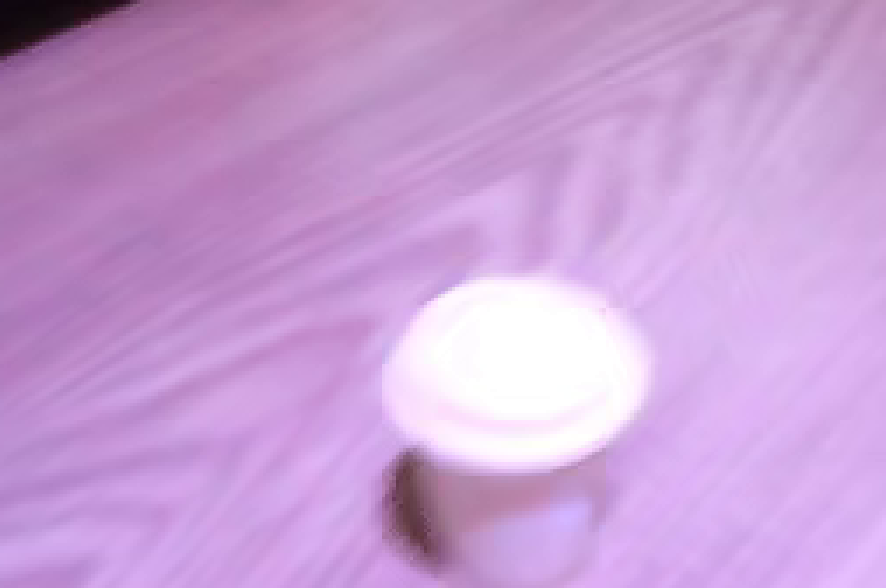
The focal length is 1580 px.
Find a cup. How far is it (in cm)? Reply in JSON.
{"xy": [516, 379], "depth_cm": 22.4}
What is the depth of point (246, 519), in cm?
25.7
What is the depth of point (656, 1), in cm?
39.3
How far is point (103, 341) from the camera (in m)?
0.29
